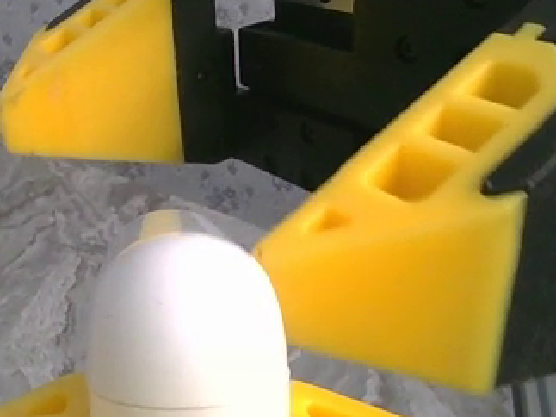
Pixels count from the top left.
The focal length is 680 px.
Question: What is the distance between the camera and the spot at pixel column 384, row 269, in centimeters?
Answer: 9.9 centimeters.

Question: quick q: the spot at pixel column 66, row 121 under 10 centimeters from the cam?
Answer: No.

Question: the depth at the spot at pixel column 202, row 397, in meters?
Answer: 0.065 meters.

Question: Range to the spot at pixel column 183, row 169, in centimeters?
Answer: 76.0 centimeters.

